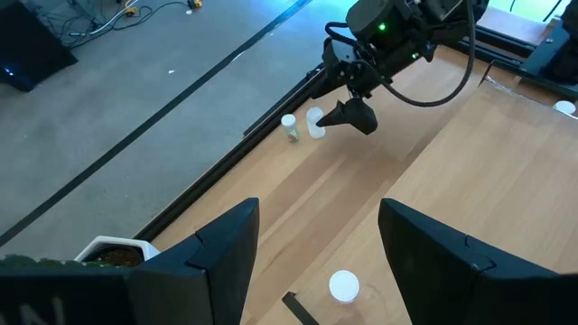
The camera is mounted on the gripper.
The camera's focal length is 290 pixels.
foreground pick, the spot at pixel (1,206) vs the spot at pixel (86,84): the spot at pixel (1,206)
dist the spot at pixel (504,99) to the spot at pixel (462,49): 0.32 metres
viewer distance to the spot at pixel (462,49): 0.65 metres
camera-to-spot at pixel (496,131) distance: 0.38 metres
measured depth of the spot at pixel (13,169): 1.86 metres
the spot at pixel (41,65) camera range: 2.25 metres
